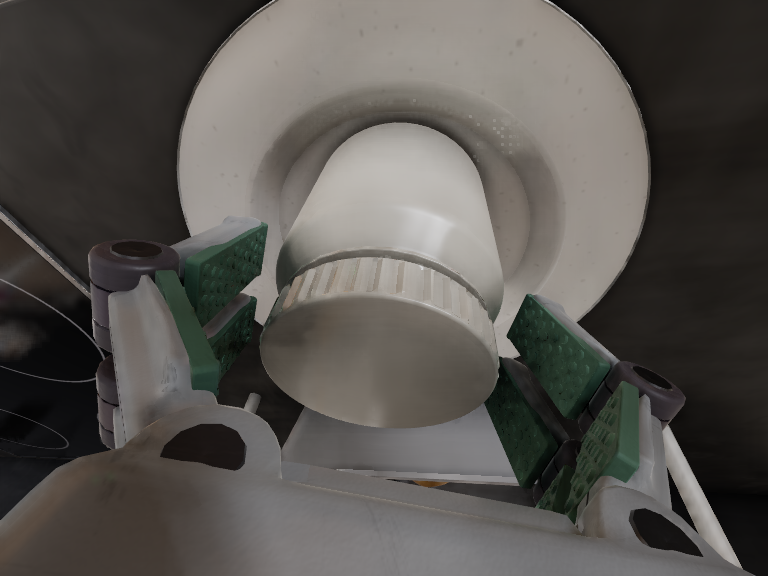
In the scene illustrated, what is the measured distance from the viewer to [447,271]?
0.098 m

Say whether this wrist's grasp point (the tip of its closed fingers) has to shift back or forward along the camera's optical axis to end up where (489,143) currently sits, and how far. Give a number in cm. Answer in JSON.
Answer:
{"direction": "forward", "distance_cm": 3.2}

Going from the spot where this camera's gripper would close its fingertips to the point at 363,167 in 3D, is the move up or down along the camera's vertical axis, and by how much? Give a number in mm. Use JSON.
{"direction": "up", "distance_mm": 58}

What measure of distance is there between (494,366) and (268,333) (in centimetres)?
6.7

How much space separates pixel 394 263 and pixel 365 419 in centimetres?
7.0

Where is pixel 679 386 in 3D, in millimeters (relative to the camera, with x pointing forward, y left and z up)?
(287, -254, -85)

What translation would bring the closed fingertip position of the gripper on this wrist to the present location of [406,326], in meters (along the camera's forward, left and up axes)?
(-0.040, -0.006, 0.003)

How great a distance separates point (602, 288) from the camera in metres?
0.196

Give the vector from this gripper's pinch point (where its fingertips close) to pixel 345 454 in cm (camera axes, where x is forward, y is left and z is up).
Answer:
(16.7, 3.5, -13.4)

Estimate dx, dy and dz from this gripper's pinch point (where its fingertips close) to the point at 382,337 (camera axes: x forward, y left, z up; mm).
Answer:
(-35, 1, 0)

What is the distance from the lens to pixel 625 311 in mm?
233

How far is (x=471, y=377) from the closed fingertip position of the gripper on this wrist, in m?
0.040

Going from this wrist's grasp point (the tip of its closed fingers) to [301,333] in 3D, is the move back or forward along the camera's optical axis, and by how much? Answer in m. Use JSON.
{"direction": "back", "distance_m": 0.033}

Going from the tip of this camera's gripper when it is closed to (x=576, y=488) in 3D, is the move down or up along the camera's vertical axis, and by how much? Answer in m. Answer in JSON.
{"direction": "down", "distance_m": 0.025}

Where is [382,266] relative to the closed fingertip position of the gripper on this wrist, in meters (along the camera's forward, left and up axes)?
(-0.040, 0.001, 0.019)

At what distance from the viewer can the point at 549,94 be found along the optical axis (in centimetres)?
13.3

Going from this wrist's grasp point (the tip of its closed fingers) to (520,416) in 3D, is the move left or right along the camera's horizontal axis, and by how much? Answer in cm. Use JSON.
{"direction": "right", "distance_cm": 4.7}

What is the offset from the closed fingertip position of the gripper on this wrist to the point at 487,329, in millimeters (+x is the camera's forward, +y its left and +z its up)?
(-32, -29, 2)

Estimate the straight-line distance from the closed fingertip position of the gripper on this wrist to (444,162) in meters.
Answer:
0.067

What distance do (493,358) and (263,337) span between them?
0.221 feet
